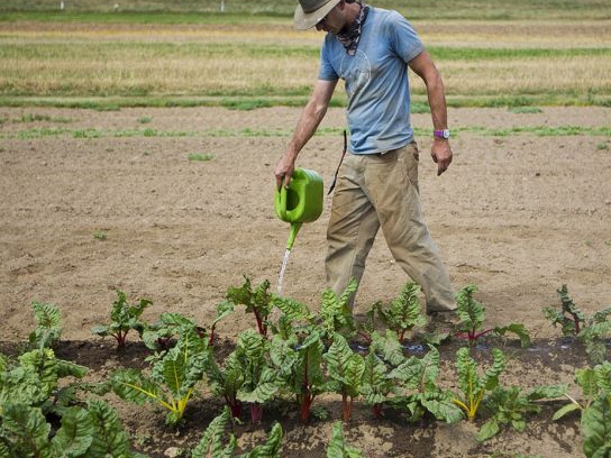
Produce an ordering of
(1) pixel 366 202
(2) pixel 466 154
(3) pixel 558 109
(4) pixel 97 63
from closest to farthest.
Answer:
(1) pixel 366 202 < (2) pixel 466 154 < (3) pixel 558 109 < (4) pixel 97 63

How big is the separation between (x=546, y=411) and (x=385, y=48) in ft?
7.53

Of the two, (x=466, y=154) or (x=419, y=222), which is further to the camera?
(x=466, y=154)

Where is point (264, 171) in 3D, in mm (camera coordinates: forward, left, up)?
(10481, 490, 700)

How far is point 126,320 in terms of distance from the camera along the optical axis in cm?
536

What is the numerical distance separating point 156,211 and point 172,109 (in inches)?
318

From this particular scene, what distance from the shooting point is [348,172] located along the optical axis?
217 inches

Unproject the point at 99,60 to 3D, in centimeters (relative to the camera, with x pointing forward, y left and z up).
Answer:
(2514, 594, 489)

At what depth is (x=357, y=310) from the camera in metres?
6.13

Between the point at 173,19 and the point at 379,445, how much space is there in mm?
45390

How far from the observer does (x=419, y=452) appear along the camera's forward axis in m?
4.38

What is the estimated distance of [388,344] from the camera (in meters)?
4.90

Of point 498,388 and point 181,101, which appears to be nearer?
point 498,388

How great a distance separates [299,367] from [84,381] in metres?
1.39

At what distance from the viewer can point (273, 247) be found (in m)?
7.68

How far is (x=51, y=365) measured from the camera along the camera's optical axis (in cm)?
468

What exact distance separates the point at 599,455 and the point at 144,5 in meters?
54.0

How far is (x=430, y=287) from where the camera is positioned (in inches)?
221

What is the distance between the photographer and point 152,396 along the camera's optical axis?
181 inches

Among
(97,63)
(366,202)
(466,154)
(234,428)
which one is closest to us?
(234,428)

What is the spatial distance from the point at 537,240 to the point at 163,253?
3.27m

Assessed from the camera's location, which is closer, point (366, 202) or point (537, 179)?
point (366, 202)

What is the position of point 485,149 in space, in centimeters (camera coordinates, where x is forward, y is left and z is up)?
(1156, -243, 107)
